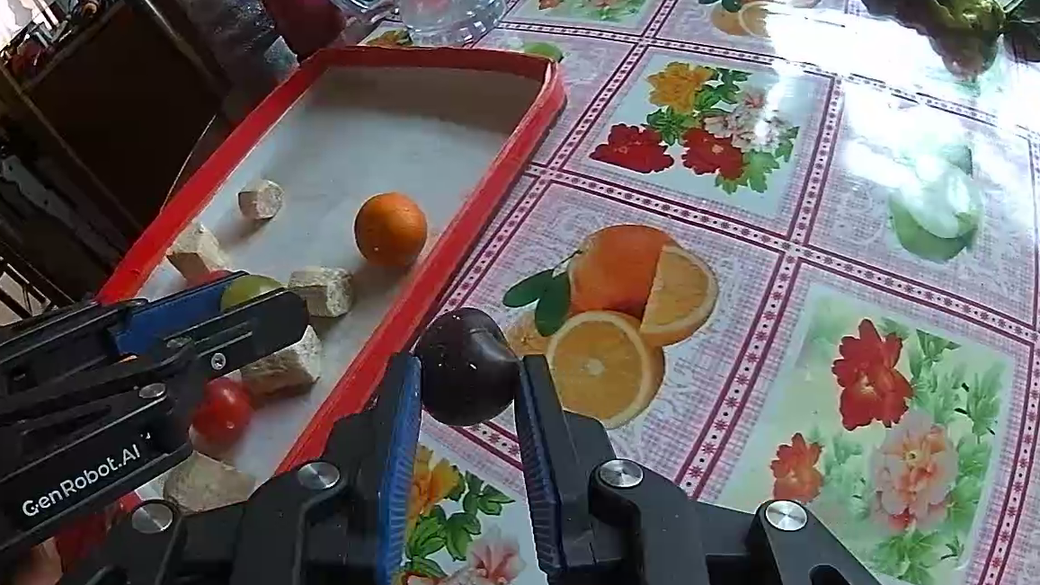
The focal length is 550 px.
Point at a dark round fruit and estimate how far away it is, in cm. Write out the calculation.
Location: (471, 368)
Edges: (460, 309), (476, 423)
Span in pixels = √((476 - 460)² + (423 - 309)²) = 115 px
True span ≈ 2.8 cm
Distance from the camera = focal length · true span / span in pixels = 550 · 2.8 / 115 = 13.4 cm
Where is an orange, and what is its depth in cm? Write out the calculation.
Location: (391, 226)
Edges: (390, 192), (390, 266)
Span in pixels = 266 - 192 = 74 px
True span ≈ 3.3 cm
Distance from the camera = focal length · true span / span in pixels = 550 · 3.3 / 74 = 24.5 cm
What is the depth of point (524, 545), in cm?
16.3
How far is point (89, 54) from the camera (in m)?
0.932
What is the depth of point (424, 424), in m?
0.207
